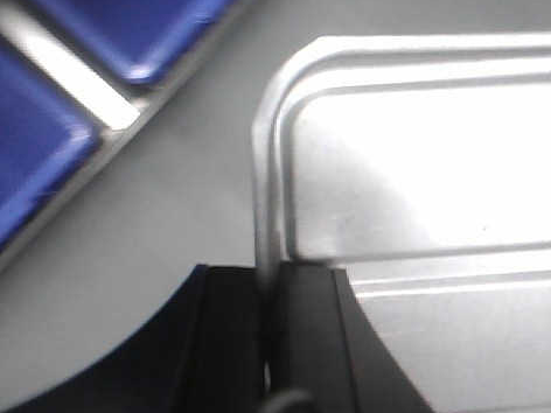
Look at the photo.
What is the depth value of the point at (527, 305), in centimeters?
It's 15.2 cm away.
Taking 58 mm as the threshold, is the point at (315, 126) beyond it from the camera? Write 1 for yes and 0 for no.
1
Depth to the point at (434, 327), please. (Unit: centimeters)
Approximately 15.1 cm.
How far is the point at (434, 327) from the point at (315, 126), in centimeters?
Approximately 6.1 cm.
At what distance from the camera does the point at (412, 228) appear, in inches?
Approximately 5.6 in.
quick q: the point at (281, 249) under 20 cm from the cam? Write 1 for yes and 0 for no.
1
